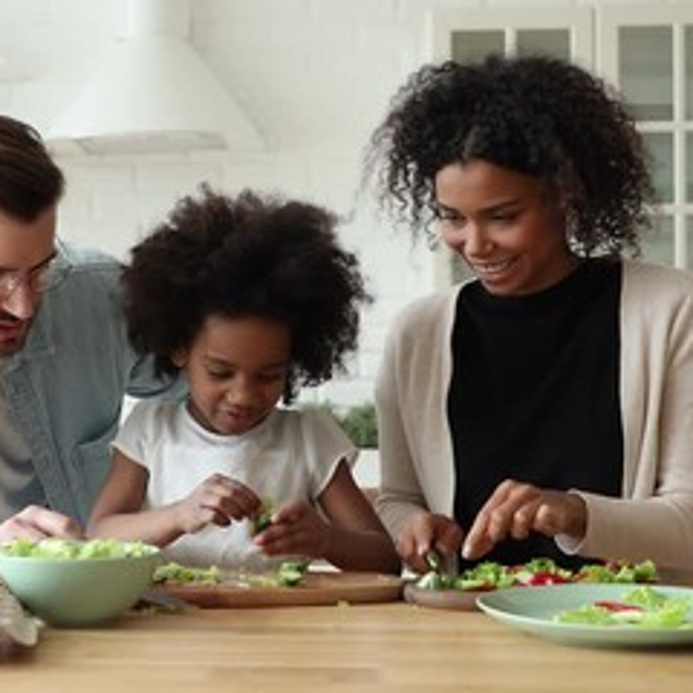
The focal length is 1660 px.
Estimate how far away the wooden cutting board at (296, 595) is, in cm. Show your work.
Endpoints: (162, 591), (405, 581)
True span ≈ 27.8 cm
Span in pixels = √((405 - 162)² + (591 - 581)²) = 243 px
Distance from the camera = focal length × true span / span in pixels = 1660 × 27.8 / 243 = 189.9 cm
